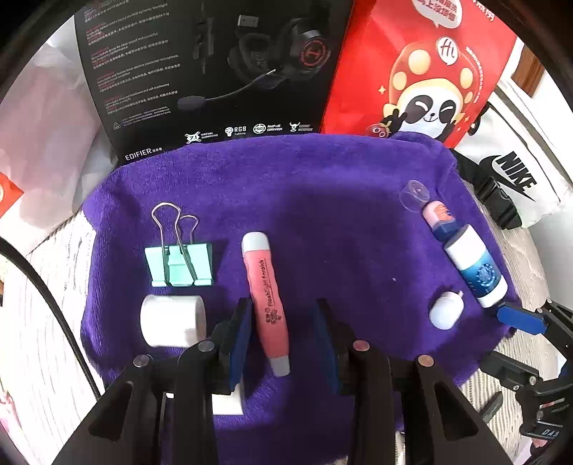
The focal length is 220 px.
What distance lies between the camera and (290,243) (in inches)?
5.97

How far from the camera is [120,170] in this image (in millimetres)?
126

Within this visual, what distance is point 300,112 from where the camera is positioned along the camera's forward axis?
0.586ft

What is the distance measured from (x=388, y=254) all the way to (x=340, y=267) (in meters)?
0.044

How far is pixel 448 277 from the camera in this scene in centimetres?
15.5

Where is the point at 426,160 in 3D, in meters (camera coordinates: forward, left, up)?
(0.188, -0.157, 0.096)

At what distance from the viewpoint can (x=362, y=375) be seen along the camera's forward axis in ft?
0.201

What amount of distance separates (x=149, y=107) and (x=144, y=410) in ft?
0.643

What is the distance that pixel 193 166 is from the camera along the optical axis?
143mm

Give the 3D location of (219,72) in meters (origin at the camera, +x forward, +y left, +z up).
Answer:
(0.123, 0.049, 0.135)

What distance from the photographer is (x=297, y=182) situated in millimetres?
173

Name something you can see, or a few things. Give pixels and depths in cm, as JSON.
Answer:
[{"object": "black box", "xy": [201, 72], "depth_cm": 11.8}, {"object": "pink pen", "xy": [266, 304], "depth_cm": 11.9}]

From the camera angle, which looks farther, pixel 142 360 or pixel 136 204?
pixel 136 204

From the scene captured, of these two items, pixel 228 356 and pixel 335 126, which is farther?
pixel 335 126

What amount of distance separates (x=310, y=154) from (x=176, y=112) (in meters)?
0.120

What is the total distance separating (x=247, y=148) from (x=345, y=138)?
8.3 centimetres

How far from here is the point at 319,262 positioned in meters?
0.148

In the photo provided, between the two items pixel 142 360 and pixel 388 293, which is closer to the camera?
pixel 142 360
